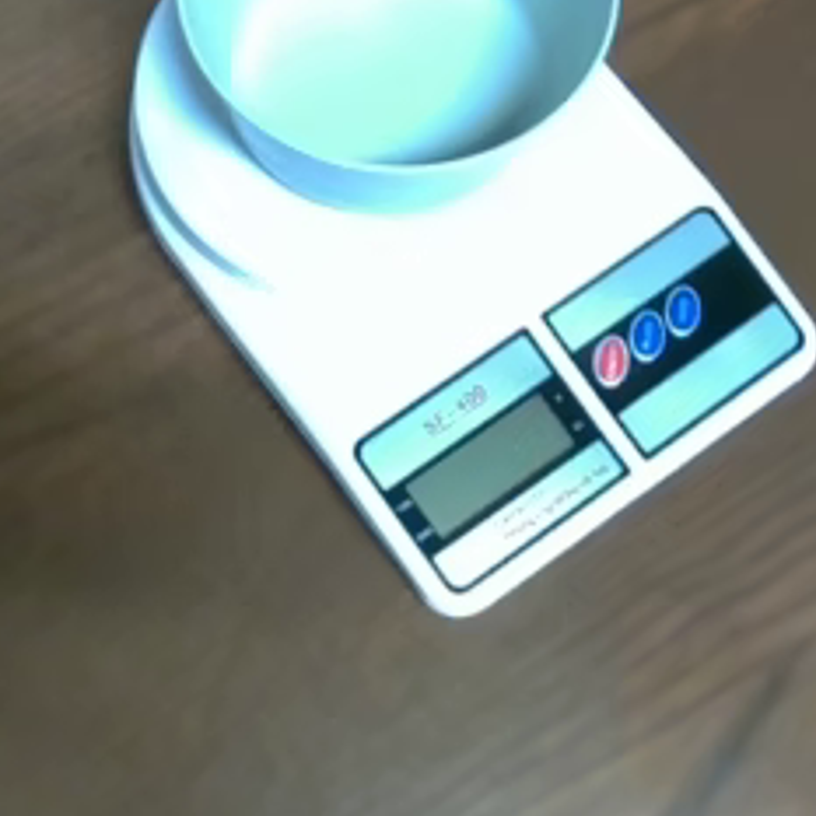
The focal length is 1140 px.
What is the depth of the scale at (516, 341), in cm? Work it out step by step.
Real size ~ 15.2 cm
Edges: (248, 363), (622, 85)
Size in pixels = sqrt((622 - 248)**2 + (363 - 85)**2) = 466 px
Distance = focal length * real size / size in pixels = 1140 * 15.2 / 466 = 37.2 cm
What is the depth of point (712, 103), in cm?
38.9
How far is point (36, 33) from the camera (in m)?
0.395
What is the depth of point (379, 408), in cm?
34.2
